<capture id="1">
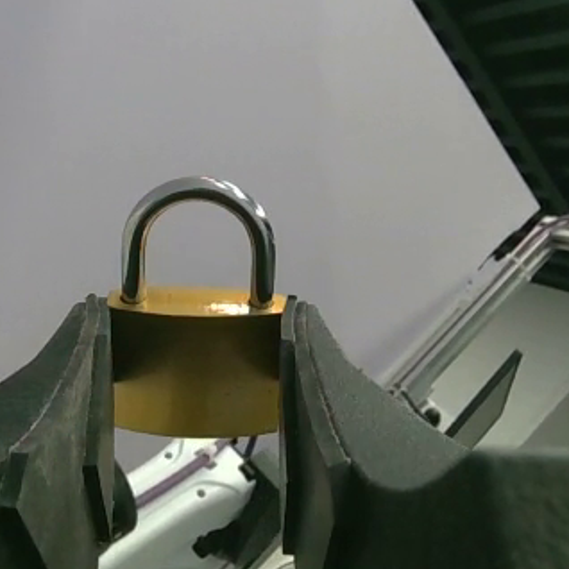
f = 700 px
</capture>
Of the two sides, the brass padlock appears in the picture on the left.
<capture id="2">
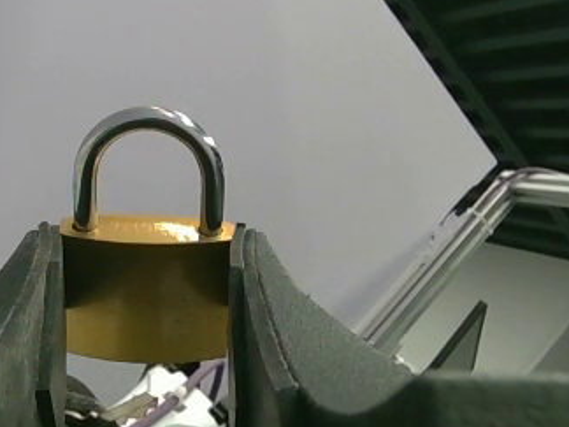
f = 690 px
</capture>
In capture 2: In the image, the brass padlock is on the left.
